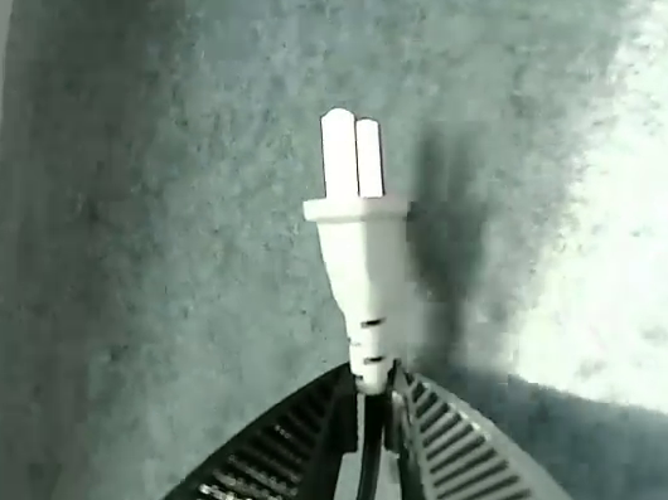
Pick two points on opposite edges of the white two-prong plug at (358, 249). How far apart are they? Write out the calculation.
True size ≈ 1.8 cm
Edge pixels: (323, 260), (406, 235)
Apparent size = √((406 − 323)² + (260 − 235)²) = 87 px
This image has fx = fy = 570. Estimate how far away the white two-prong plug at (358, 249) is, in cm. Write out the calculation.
Distance from the camera = focal length × true size ÷ apparent size = 570 × 1.8 ÷ 87 = 11.8 cm
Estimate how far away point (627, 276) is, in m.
0.105
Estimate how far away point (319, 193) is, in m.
0.140
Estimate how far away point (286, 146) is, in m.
0.144
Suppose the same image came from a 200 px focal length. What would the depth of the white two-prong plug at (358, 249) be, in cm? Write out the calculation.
Distance from the camera = focal length × true size ÷ apparent size = 200 × 1.8 ÷ 87 = 4.1 cm
